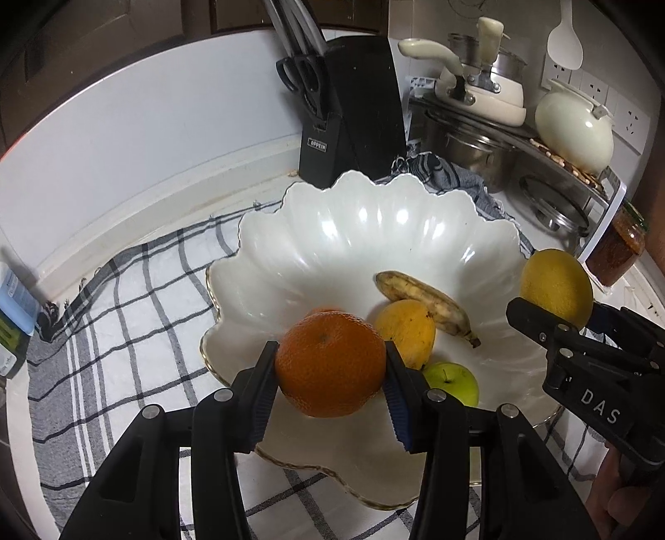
more remote of the black knife block at 353,108 and the mango at 410,328: black knife block
nearer of the green apple at 453,384 and the white scalloped bowl at 374,195: green apple
the spot at 412,446 depth from viewpoint (cm): 6.2
the spot at 482,109 z-depth (cm): 27.7
relative depth the spot at 413,306 wrt the spot at 344,469 (cm): 7.1
estimated depth of the checked cloth at 137,316 (cm): 22.2
farther from camera (the spotted banana at 428,303 vs the spot at 327,165): spot at 327,165
the spot at 364,270 depth (from camera) (cm): 25.3
